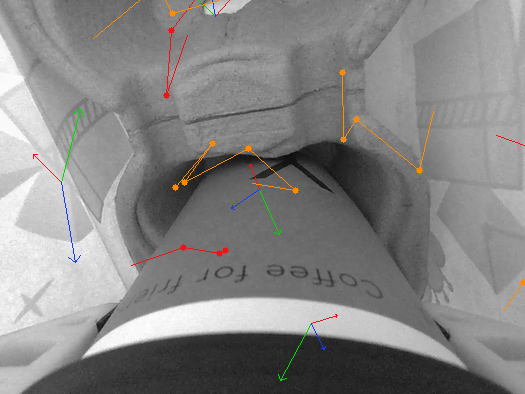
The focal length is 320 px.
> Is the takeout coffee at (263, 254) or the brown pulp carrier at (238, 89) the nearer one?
the takeout coffee
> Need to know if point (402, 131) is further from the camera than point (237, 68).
yes
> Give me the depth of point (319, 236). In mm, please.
72 mm
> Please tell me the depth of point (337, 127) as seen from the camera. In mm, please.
96 mm
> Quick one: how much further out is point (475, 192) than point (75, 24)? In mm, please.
54 mm
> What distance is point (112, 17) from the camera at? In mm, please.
100 mm
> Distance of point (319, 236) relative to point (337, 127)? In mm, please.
39 mm
